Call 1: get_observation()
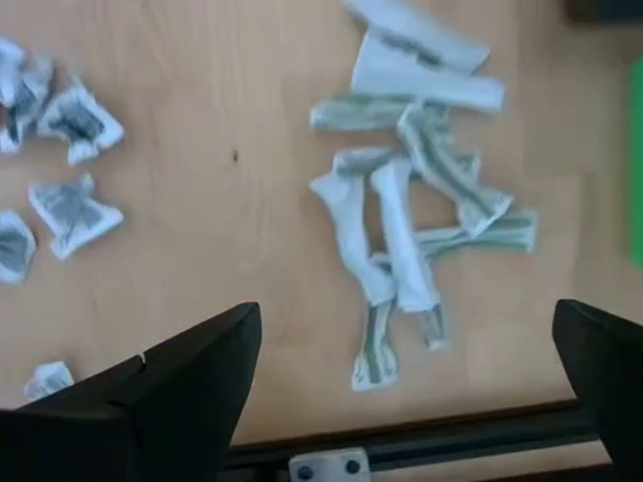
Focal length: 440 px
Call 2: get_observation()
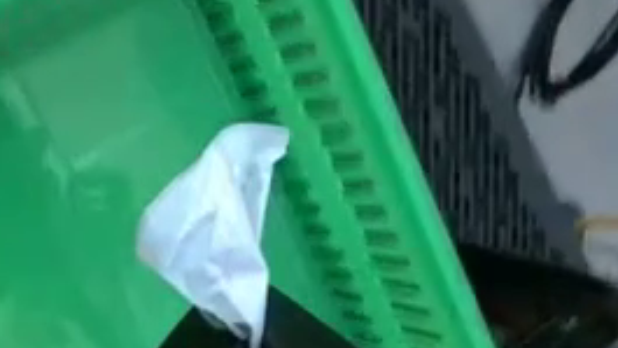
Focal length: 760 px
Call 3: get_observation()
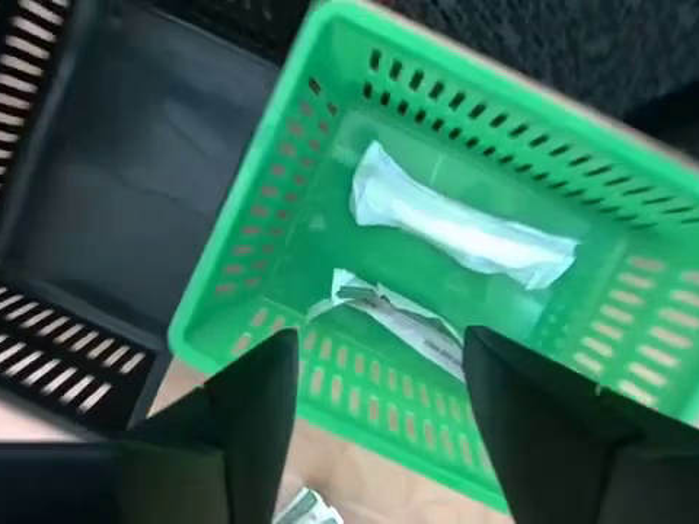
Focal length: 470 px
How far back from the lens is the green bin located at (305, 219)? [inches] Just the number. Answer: 7.3
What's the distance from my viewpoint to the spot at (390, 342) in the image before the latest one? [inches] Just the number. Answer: 8.1
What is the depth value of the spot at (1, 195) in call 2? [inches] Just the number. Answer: 6.9
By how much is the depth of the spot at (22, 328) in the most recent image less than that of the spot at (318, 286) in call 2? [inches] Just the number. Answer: 1.8
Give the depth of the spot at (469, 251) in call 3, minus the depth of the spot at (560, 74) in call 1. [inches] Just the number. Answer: -2.5
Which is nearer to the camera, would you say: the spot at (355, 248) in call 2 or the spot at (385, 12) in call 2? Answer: spot at (355, 248) in call 2
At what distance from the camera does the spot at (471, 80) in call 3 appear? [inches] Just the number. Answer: 5.1
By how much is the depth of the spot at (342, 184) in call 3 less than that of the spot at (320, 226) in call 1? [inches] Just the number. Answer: 3.4
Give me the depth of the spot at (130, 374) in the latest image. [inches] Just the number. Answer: 6.8
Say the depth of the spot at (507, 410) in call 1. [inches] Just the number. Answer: 11.1
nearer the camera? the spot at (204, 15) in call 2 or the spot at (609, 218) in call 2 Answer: spot at (204, 15) in call 2
